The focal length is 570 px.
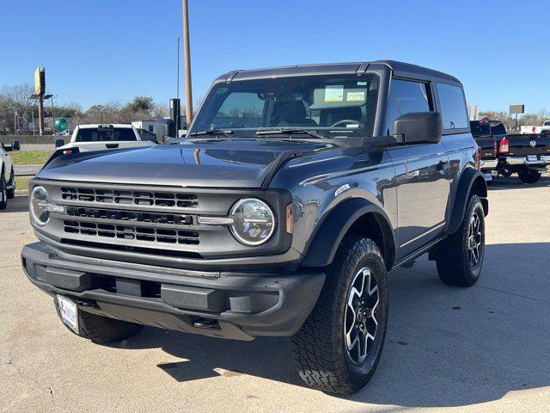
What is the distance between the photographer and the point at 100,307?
3.19m

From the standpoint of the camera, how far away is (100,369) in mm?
3686

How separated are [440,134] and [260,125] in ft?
4.27

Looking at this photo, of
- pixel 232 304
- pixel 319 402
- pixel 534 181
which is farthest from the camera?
pixel 534 181

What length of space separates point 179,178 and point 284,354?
5.53ft

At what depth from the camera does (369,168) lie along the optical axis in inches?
143

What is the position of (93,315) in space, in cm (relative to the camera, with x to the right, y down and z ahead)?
(-124, 74, 388)

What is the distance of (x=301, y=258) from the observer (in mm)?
2832

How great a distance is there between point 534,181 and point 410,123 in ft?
49.3

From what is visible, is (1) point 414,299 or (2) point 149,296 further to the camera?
(1) point 414,299

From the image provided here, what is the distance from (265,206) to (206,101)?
7.77 feet

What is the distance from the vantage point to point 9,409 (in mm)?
3158

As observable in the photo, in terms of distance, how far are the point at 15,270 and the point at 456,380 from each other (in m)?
4.88

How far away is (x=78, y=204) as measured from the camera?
3158 mm

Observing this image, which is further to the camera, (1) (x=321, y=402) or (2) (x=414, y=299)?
(2) (x=414, y=299)

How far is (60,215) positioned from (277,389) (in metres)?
1.63

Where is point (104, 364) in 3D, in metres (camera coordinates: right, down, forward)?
(-1.13, 1.04, 3.77)

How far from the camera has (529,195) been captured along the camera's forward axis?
13.9m

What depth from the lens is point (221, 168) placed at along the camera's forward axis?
2.92 m

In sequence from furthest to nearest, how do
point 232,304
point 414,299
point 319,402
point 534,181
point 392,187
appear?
point 534,181 > point 414,299 > point 392,187 > point 319,402 > point 232,304

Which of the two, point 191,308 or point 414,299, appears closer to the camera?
point 191,308

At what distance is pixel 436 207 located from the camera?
15.7 ft

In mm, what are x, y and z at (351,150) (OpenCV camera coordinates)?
(484, -354, 3582)
